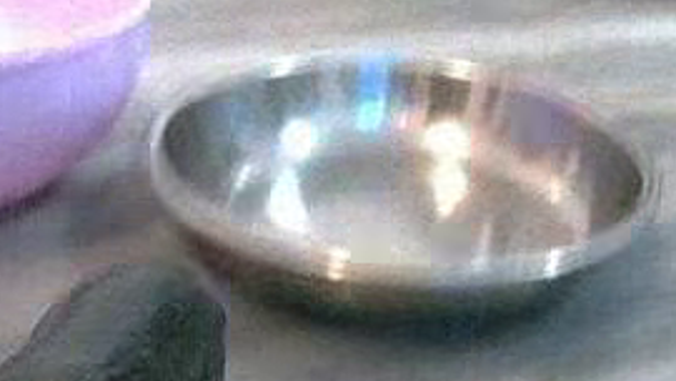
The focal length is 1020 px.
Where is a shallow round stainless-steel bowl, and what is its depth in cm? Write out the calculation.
Position in the image: (351, 181)
Endpoints: (156, 184), (654, 184)
Size in pixels = 654 - 156 = 498 px
True size ≈ 15.2 cm
Distance from the camera = focal length · true size / size in pixels = 1020 · 15.2 / 498 = 31.1 cm
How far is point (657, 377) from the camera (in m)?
0.283
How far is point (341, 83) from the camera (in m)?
0.358
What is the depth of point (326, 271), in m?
0.262
